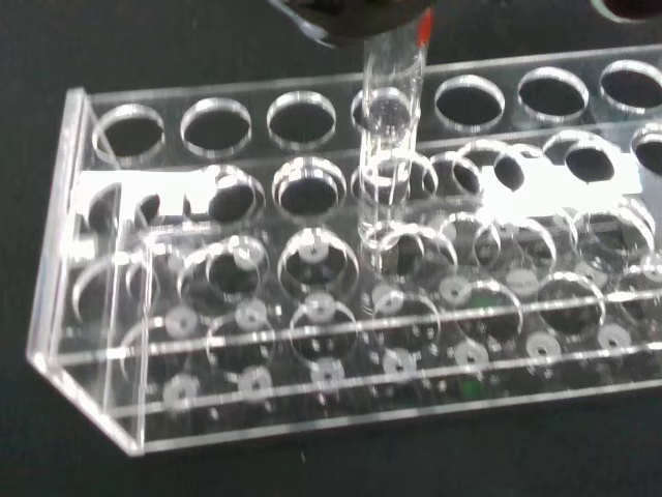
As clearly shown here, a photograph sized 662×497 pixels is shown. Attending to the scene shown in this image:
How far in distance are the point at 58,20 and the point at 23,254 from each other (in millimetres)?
134

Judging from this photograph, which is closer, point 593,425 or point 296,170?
point 593,425

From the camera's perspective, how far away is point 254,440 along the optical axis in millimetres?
203

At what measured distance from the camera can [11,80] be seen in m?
0.290

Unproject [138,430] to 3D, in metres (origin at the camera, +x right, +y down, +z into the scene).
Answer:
(-0.062, 0.057, 0.203)

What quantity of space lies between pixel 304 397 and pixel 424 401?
40mm

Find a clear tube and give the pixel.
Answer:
(386, 155)

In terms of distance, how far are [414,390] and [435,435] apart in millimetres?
16

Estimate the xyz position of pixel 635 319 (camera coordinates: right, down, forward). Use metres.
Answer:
(0.104, 0.024, 0.221)

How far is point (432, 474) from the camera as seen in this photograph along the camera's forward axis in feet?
0.645

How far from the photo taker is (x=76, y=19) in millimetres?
311

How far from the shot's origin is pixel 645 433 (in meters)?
0.202

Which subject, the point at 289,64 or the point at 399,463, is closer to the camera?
the point at 399,463

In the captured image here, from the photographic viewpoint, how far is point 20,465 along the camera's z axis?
0.200 m

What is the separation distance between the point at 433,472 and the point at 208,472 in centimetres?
7.0

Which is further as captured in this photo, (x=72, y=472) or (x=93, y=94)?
(x=93, y=94)

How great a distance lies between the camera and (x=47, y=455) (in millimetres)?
202

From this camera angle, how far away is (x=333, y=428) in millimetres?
204
